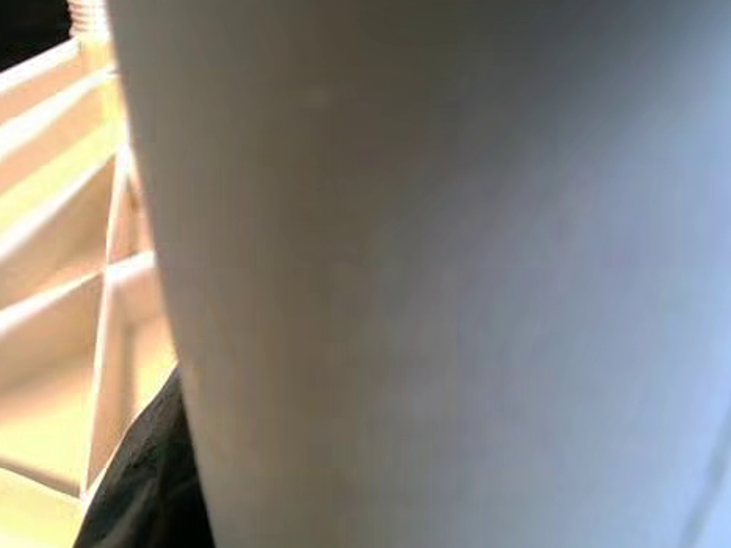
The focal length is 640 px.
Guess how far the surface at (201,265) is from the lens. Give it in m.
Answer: About 0.053 m
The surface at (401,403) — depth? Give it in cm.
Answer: About 5.3 cm
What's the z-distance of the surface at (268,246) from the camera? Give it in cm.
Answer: About 4.9 cm
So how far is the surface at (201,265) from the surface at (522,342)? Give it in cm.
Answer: About 2.7 cm
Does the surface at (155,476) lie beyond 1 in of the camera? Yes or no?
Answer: Yes
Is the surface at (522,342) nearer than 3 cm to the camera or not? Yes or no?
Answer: No
